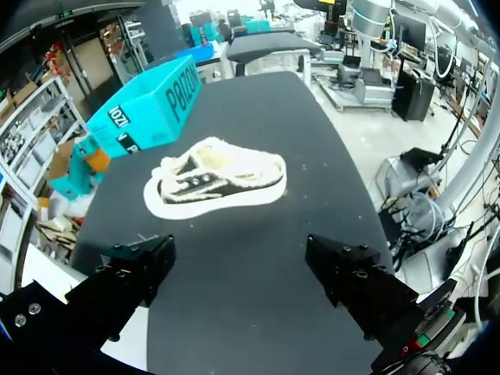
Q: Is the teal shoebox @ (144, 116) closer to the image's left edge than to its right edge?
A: Yes
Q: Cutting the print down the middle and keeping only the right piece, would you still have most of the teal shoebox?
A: No
